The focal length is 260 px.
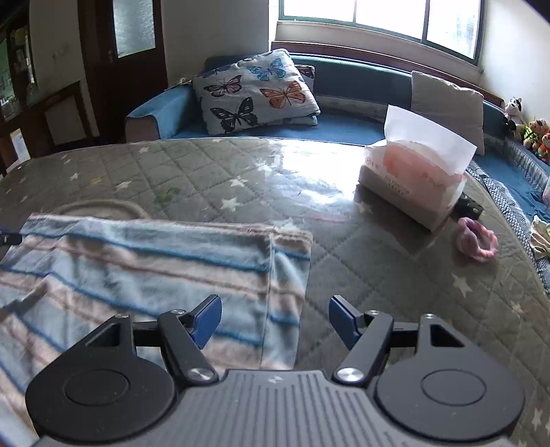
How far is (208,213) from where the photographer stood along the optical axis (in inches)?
10.89

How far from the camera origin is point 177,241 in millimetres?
237

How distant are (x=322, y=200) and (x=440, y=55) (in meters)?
2.550

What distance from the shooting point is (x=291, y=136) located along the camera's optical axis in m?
1.191

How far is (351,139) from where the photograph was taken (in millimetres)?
1214

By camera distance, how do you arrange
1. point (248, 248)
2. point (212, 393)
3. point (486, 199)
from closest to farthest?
point (212, 393) → point (248, 248) → point (486, 199)

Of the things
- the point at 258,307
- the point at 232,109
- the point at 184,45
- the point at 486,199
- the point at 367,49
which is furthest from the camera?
the point at 367,49

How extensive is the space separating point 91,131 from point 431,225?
270.5cm

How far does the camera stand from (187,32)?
4.236ft

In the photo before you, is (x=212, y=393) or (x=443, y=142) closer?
(x=212, y=393)

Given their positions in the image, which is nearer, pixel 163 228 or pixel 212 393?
pixel 212 393

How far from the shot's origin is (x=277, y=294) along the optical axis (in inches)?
8.11

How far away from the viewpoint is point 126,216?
0.277 meters

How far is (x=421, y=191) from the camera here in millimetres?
248

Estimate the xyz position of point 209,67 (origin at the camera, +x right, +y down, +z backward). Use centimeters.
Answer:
(-43.7, -115.0, -140.8)

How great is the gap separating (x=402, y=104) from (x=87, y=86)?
101.17 inches

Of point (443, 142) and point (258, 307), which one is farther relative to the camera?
point (443, 142)

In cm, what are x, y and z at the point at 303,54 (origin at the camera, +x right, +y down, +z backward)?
(19.7, -126.0, -141.6)

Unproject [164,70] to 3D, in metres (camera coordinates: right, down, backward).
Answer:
(-0.838, -1.275, -1.500)

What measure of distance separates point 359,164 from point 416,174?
0.119m

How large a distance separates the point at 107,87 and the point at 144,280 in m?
2.541

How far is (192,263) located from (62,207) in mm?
277

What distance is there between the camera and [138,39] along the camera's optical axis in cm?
151.1
